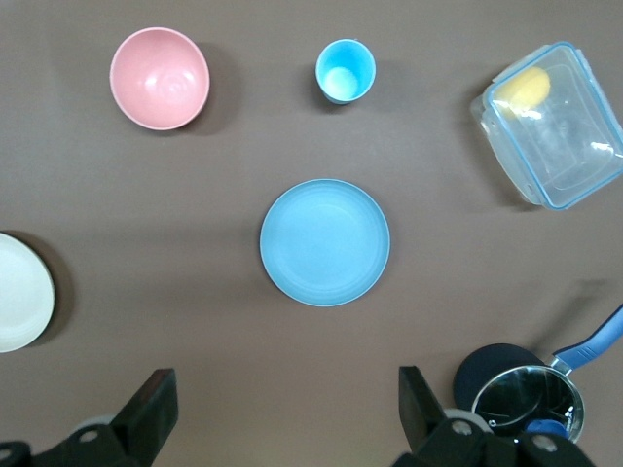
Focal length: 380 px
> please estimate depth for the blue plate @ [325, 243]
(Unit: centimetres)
59.8 centimetres.
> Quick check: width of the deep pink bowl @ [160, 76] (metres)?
0.135 metres.
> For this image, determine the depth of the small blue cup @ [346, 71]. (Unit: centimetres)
55.0 centimetres.
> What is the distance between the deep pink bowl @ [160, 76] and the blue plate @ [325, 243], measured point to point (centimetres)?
35.0 centimetres.
